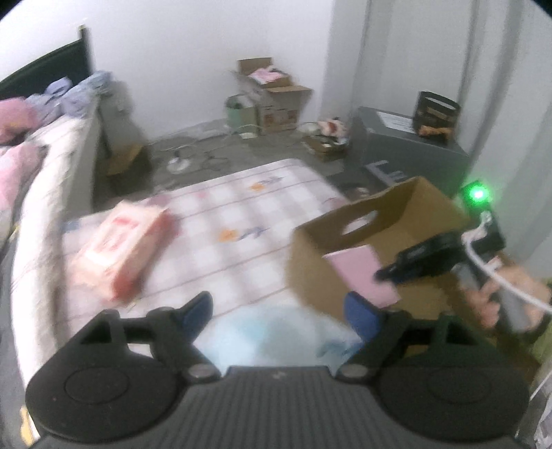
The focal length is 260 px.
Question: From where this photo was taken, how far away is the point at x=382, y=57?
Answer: Roughly 1.19 m

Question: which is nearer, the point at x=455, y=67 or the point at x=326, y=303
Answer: The point at x=326, y=303

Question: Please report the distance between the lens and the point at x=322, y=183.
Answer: Roughly 0.57 m

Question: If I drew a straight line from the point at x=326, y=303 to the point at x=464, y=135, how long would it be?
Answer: Roughly 1.28 m

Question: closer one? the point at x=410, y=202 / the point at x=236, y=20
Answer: The point at x=410, y=202

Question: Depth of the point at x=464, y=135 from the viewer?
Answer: Roughly 1.00 m

